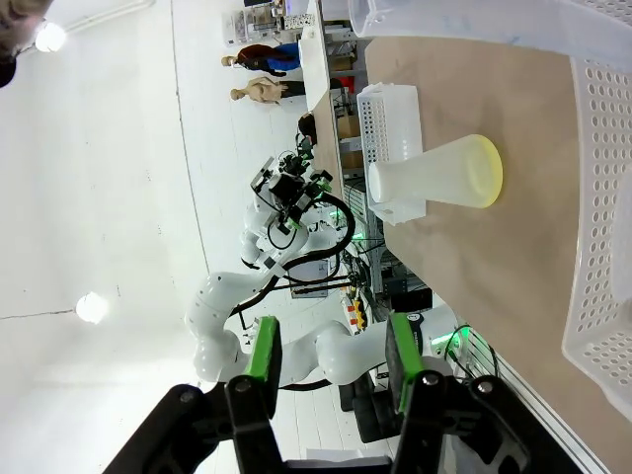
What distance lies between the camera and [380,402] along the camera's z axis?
2743 mm

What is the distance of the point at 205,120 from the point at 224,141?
0.357m

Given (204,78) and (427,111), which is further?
(204,78)

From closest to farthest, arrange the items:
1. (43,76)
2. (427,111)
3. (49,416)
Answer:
(427,111), (49,416), (43,76)

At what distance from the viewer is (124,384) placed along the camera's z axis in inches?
146.81

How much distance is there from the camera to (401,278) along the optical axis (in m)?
2.111

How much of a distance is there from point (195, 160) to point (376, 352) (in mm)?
3948

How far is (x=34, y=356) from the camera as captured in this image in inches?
151.22

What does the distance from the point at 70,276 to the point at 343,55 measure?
465.9 cm

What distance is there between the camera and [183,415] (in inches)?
3.57

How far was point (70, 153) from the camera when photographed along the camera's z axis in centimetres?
388.4

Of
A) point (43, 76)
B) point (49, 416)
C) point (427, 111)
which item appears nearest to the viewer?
point (427, 111)

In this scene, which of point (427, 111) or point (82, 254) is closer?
point (427, 111)

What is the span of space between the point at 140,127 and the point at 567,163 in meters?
4.648

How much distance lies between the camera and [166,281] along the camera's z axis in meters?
4.609

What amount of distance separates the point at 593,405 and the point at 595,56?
34.1 centimetres

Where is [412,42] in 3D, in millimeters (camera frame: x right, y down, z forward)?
(183, -388, 606)

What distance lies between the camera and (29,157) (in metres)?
3.737

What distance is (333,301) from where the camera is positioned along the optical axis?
13.442 ft

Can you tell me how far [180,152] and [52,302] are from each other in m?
3.017

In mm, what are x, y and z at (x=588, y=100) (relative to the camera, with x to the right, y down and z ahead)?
(193, -102, 189)

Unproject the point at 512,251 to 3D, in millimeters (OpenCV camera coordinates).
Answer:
(260, 11, 433)

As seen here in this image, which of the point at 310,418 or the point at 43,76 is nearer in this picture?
the point at 310,418
